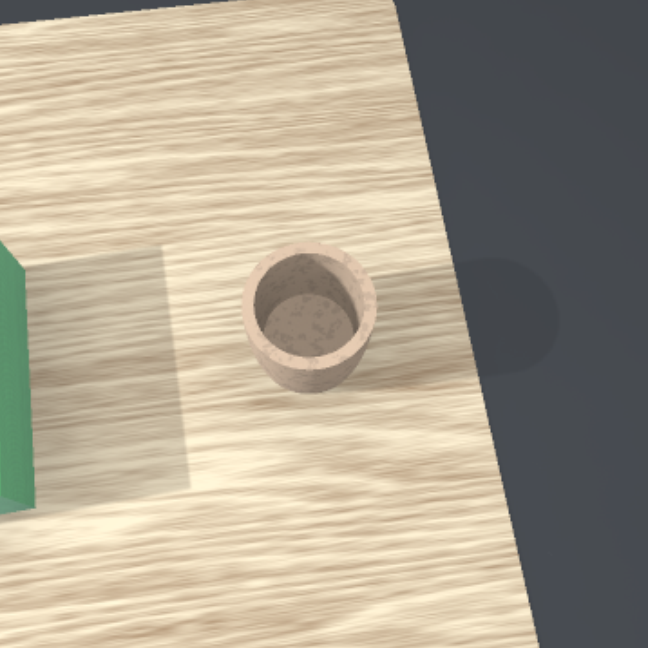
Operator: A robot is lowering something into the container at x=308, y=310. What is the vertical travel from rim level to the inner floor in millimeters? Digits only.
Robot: 38
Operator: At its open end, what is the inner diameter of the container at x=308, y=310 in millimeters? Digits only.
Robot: 40
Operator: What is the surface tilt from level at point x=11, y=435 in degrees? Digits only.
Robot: 90
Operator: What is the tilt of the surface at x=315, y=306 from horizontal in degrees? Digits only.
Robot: 1
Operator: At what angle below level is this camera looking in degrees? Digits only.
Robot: 71
